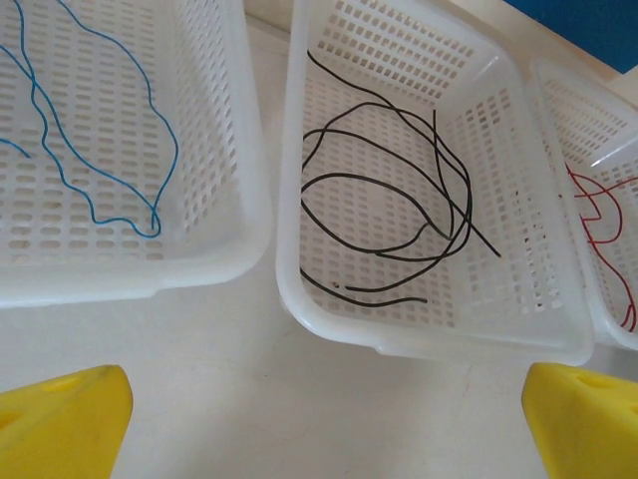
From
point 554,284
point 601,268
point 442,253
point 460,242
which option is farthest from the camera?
point 601,268

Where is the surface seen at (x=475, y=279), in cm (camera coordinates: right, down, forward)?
(15.5, 4.1, 39.1)

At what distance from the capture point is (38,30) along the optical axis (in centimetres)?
30.7

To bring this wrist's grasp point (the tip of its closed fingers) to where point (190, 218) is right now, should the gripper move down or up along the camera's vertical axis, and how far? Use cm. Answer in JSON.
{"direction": "up", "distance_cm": 5.0}

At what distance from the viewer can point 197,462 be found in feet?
0.81

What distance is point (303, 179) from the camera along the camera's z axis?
0.37 meters

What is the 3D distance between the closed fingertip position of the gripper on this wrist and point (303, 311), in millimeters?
111

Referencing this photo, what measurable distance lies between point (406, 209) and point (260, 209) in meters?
0.23

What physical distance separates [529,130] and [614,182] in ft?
0.91

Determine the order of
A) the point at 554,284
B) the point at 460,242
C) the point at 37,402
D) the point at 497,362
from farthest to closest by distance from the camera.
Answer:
the point at 460,242, the point at 554,284, the point at 497,362, the point at 37,402

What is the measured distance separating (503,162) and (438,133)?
101 millimetres

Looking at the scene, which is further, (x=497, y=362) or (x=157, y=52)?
(x=157, y=52)

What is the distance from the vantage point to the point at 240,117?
24.1 centimetres

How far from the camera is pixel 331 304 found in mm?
328

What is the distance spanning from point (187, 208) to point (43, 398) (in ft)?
0.72

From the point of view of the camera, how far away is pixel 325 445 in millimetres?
286

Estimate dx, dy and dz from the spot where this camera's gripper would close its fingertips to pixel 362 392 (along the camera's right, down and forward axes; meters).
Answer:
(0.033, 0.089, 0.221)

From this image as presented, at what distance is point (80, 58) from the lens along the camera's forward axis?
31.4 cm

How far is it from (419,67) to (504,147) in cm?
13.1

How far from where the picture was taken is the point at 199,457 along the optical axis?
24.9 cm

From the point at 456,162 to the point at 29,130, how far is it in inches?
15.97

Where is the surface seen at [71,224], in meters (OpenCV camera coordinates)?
(-0.169, -0.010, 0.264)

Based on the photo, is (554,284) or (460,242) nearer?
(554,284)

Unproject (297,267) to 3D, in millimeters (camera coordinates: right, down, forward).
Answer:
(-12, 16, 212)

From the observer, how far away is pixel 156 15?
36.4 centimetres

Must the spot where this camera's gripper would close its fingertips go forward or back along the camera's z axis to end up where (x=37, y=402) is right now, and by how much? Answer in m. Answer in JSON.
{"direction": "back", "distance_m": 0.020}

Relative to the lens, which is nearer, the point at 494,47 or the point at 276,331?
the point at 276,331
